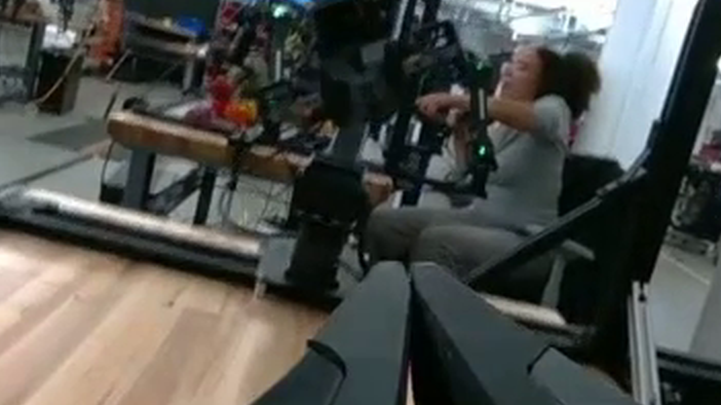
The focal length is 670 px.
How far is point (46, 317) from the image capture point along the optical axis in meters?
0.577

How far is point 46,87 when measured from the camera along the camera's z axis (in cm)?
521.3

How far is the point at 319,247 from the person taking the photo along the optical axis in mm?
763

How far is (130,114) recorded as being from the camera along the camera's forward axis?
1.821 meters

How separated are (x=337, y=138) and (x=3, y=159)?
3.792 meters

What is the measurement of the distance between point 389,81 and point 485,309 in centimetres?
57.2

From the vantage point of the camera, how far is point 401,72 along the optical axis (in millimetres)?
649

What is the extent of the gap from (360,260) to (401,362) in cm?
70.6

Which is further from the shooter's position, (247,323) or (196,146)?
(196,146)

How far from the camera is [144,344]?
0.576m

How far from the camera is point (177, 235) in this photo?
32.41 inches

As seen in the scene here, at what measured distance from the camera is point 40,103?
5.227 meters

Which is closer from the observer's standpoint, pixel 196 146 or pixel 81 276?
pixel 81 276

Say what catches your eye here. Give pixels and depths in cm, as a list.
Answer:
- seated person (520, 142): 193.8 cm

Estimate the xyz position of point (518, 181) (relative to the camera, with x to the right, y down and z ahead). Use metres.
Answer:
(0.465, -0.062, 1.962)

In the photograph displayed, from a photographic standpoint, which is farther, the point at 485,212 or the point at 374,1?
the point at 485,212

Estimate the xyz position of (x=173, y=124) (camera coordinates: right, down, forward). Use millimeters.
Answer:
(-522, -219, 1846)

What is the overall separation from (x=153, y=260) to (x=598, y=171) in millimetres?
1559
